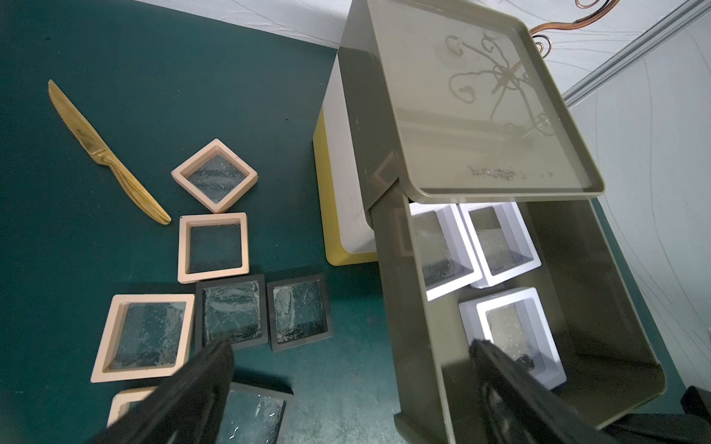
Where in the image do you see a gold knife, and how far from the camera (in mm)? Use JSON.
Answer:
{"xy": [107, 154], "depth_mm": 286}

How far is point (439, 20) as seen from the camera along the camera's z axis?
0.222 metres

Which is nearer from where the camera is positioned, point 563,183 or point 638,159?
point 563,183

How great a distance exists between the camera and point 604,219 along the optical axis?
1.894 ft

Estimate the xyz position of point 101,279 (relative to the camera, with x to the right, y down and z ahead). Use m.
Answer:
(-0.254, 0.059, 0.251)

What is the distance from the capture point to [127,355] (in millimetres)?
236

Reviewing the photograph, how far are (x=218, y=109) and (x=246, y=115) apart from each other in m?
0.038

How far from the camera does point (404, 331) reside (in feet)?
0.543

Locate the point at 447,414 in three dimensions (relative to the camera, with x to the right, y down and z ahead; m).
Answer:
(0.051, 0.100, 0.134)

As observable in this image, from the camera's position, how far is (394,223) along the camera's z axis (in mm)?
170

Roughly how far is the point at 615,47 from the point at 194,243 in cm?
93.3

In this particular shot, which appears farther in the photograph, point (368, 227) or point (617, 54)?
point (617, 54)

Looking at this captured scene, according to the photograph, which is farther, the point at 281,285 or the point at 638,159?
the point at 638,159

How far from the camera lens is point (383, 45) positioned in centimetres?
18.7

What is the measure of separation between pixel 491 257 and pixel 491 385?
168mm

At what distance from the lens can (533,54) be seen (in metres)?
0.250

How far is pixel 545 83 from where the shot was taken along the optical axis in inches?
9.59

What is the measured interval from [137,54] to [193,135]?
145 millimetres
